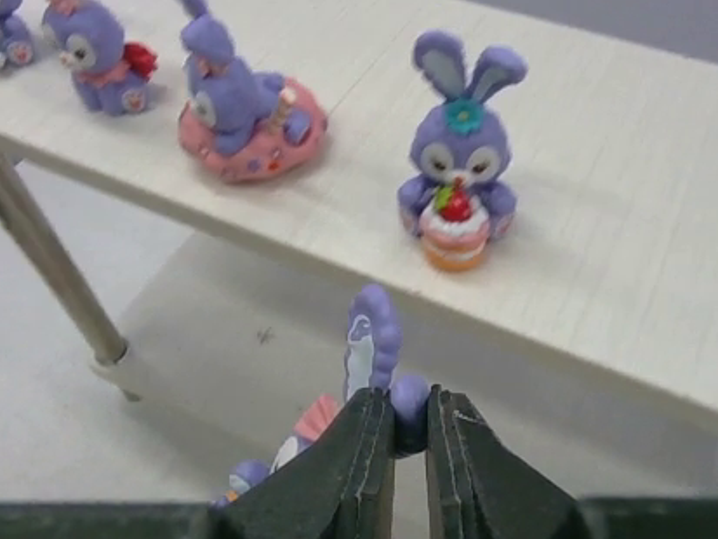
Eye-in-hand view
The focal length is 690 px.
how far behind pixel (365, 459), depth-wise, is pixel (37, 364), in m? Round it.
0.58 meters
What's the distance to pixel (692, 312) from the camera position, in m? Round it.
0.25 meters
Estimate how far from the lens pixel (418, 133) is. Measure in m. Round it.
0.25 meters
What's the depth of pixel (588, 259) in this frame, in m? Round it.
0.27 meters
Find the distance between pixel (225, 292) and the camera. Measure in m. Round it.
0.63 meters
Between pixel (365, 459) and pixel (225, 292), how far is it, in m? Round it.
0.54 meters
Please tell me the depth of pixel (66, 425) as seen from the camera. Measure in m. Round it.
0.63 meters
